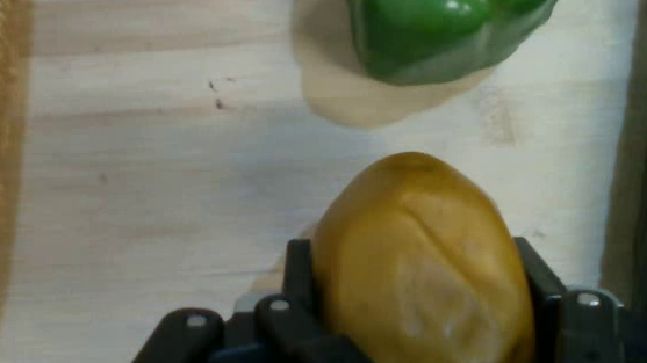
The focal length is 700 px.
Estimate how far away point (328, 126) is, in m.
0.248
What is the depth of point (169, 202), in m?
0.239
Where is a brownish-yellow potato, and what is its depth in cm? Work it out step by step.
Position in the image: (421, 277)
Edges: (317, 282), (519, 260)
Size in pixels = √((519 - 317)² + (282 - 260)²) = 203 px
Actual size ≈ 4.4 cm
Distance from the camera = focal length · actual size / size in pixels = 700 · 4.4 / 203 = 15.2 cm
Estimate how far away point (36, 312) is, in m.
0.228
